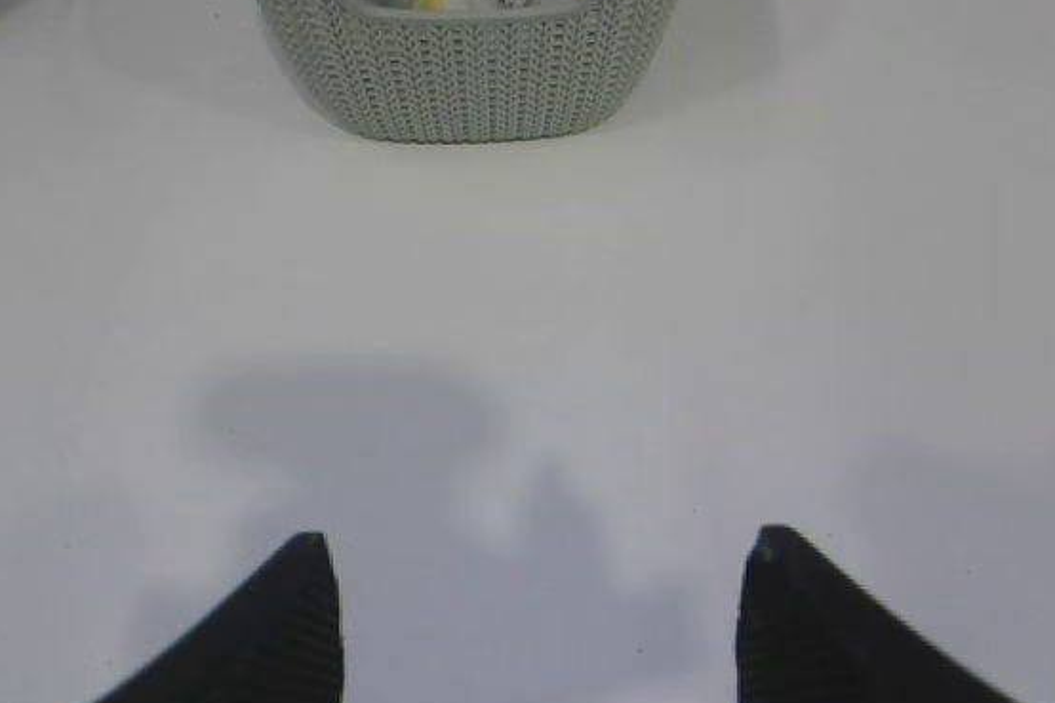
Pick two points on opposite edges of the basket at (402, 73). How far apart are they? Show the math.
Physical size ≈ 12.9 cm
Edge pixels: (278, 40), (659, 40)
Apparent size = 659 - 278 = 381 px
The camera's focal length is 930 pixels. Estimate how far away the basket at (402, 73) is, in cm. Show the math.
Depth = focal length · physical size / apparent size = 930 · 12.9 / 381 = 31.5 cm
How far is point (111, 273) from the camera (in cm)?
33.0
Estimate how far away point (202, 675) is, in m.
0.083
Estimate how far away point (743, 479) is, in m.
0.302
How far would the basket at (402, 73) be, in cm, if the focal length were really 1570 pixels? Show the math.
Depth = focal length · physical size / apparent size = 1570 · 12.9 / 381 = 53.2 cm
